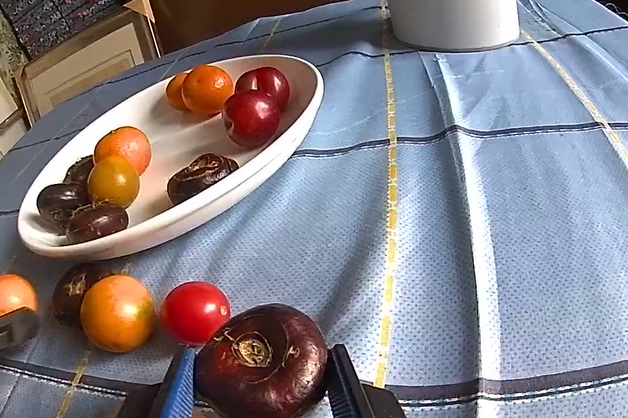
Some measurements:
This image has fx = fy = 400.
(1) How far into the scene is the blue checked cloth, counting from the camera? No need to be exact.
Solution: It's about 13 centimetres away.
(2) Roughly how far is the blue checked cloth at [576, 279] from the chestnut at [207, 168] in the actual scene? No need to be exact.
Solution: It's about 20 centimetres.
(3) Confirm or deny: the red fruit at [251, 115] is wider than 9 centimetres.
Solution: no
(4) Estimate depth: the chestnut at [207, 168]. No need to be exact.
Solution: It's 23 centimetres away.
